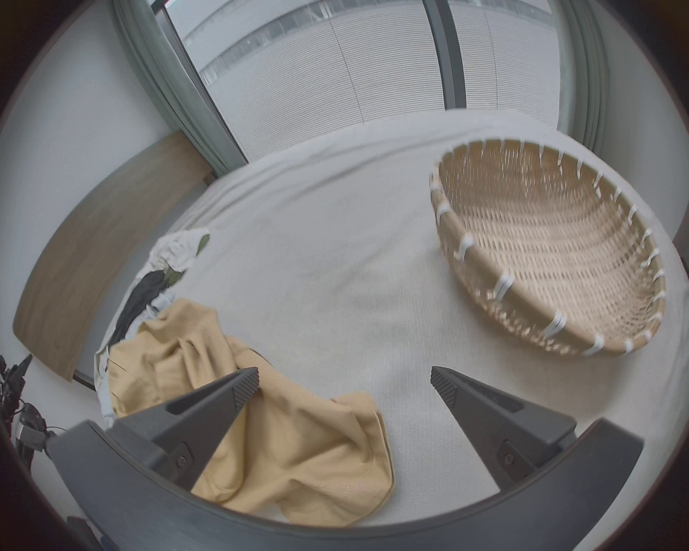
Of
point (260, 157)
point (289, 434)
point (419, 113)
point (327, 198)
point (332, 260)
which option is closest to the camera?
point (289, 434)

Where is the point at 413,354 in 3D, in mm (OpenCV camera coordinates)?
(58, 65, 142)

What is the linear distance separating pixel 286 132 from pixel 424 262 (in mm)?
1245

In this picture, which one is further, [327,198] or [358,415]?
[327,198]

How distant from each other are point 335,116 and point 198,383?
1.265 meters

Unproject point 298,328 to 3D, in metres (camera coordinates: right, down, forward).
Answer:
(-0.050, 0.058, 0.199)

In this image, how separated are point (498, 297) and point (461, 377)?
5.7cm

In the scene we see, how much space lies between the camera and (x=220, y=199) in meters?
0.668

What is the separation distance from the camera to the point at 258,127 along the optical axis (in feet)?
3.036

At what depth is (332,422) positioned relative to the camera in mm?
102

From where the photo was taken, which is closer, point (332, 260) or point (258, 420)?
point (258, 420)

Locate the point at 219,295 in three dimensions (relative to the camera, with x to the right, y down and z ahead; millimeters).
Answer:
(-216, 33, 287)

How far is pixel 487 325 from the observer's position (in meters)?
0.131

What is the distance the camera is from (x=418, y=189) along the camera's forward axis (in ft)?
0.920

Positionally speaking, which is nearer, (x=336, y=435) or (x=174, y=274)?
(x=336, y=435)

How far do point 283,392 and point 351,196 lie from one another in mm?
317

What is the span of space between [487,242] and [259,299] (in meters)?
0.303

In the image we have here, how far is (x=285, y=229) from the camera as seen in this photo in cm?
33.1

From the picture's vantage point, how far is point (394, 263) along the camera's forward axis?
0.682ft

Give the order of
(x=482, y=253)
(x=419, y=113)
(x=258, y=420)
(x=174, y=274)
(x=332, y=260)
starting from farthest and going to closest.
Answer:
(x=419, y=113) > (x=174, y=274) > (x=332, y=260) > (x=258, y=420) > (x=482, y=253)

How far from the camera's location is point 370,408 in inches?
4.15

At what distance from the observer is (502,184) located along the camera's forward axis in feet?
0.615

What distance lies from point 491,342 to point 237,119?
5.052ft
